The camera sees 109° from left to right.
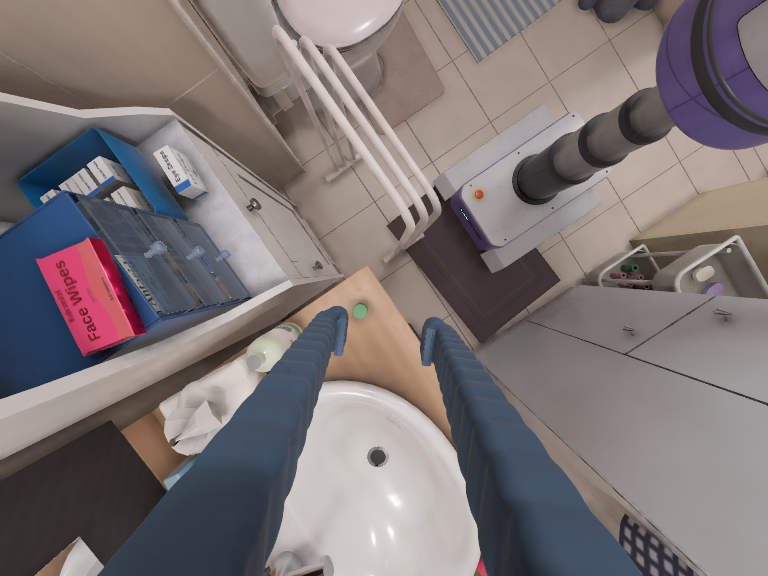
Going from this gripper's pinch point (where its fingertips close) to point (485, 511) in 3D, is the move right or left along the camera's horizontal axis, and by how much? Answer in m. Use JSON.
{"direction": "right", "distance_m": 0.031}

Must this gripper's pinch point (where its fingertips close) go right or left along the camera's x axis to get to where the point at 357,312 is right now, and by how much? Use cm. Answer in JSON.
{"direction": "left", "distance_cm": 5.0}

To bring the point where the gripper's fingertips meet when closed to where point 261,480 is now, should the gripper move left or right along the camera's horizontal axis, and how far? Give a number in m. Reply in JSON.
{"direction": "left", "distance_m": 0.031}

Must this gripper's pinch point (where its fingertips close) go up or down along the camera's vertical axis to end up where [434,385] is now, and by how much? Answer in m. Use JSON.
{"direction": "down", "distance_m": 0.143}

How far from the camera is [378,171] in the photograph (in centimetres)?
52.0

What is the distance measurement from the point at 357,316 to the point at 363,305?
0.024m

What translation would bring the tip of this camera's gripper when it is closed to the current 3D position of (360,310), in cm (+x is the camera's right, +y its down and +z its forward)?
(-4.4, -0.8, 21.3)

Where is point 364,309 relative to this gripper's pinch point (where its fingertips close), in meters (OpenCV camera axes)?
(-0.037, -0.010, 0.213)

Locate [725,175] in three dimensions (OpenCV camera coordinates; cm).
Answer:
(166.1, -54.7, 133.4)

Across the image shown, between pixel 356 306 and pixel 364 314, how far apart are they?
0.021 meters

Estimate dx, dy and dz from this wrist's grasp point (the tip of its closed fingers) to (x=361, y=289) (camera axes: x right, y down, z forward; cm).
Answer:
(-4.4, -4.8, 23.0)

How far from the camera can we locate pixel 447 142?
1309 millimetres

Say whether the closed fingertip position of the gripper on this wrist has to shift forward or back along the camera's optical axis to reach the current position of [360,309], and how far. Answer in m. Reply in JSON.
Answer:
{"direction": "forward", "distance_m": 0.213}

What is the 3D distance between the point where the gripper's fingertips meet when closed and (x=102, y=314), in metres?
0.316

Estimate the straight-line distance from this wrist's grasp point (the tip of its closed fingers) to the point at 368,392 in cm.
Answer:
27.3

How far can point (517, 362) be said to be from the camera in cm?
103.8

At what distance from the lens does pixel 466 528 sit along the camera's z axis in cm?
55.5

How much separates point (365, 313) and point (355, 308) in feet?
0.068

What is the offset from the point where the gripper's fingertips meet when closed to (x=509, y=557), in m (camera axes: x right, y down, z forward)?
(0.029, 0.014, -0.234)

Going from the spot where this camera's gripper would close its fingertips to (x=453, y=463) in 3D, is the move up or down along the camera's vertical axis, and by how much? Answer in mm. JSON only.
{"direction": "down", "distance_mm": 292}
